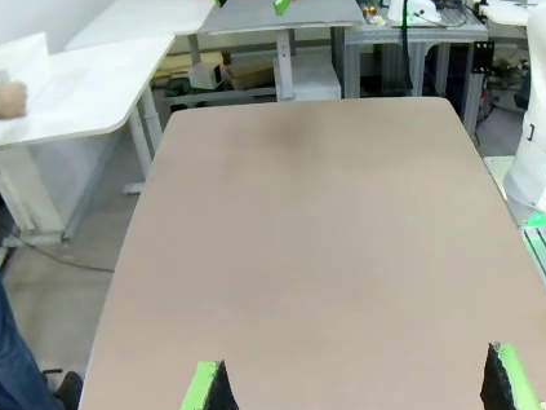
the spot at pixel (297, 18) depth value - 1.75m
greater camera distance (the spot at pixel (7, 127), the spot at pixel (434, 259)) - The spot at pixel (7, 127)
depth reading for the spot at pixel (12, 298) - 1.89m
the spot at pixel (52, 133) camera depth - 1.04m
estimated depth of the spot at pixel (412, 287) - 0.58m
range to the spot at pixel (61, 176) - 2.09m
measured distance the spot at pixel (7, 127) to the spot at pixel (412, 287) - 1.09m
